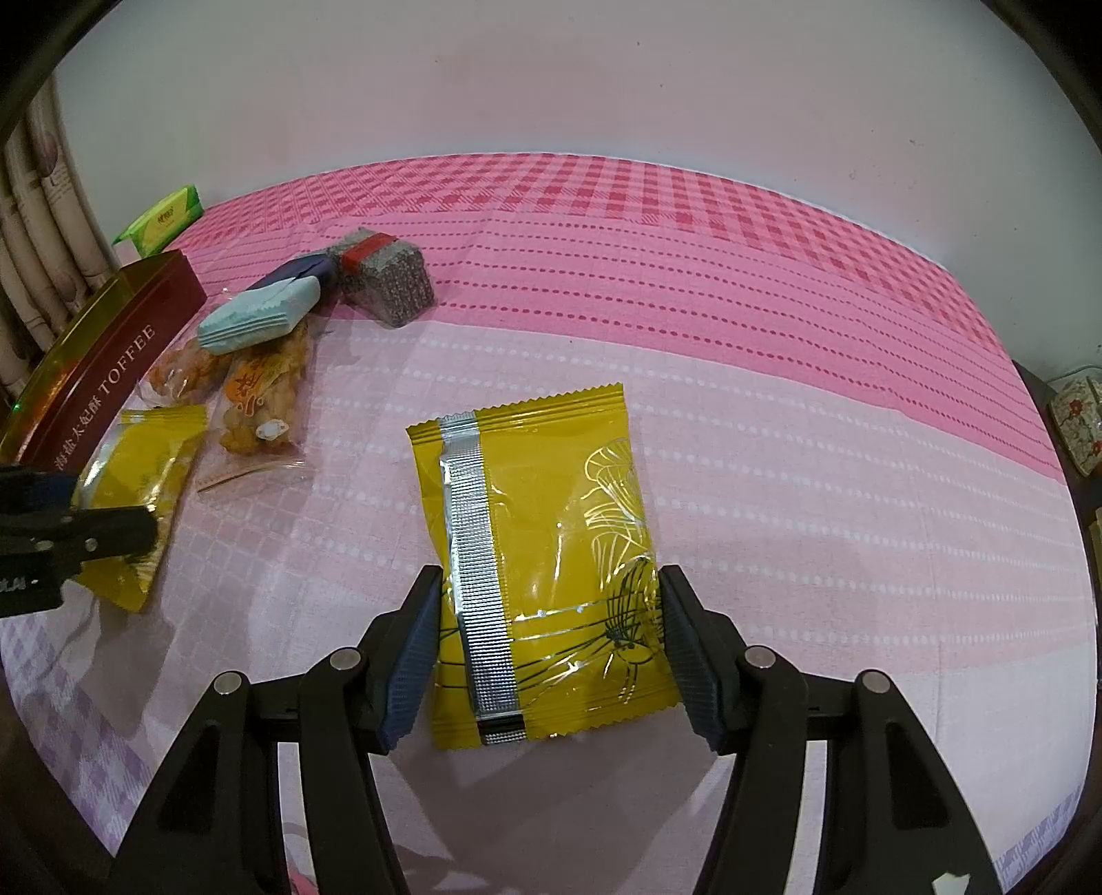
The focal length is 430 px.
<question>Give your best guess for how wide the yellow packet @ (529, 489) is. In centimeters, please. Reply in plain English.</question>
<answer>The real width of the yellow packet @ (529, 489) is roughly 5.5 cm.</answer>
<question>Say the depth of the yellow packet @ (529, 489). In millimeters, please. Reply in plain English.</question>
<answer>The yellow packet @ (529, 489) is at a depth of 117 mm.</answer>
